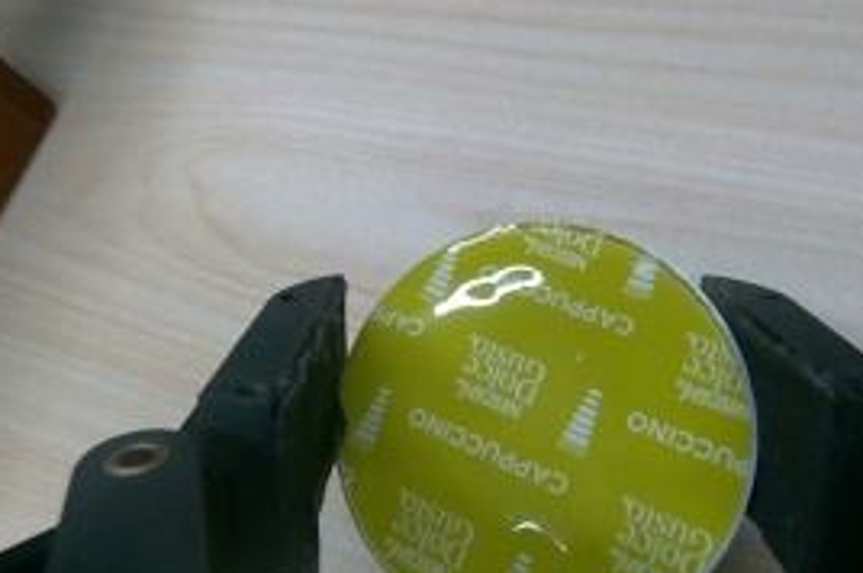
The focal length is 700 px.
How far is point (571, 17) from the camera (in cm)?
16.0
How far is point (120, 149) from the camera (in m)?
0.173
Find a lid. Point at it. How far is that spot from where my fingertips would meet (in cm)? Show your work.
Where the fingertips would meet: at (514, 320), depth ≈ 11.2 cm
Lid: at (549, 449), depth ≈ 7.9 cm
Forward = object depth − fingertip depth = 7.9 − 11.2 = -3.3 cm
Right of the fingertips ≈ 0.1 cm
Down from the fingertips ≈ 1.2 cm
Straight-line distance = √(forward² + right² + down²) = √((-3.3)² + 0.1² + 1.2²) = 3.5 cm
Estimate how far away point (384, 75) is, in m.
0.165
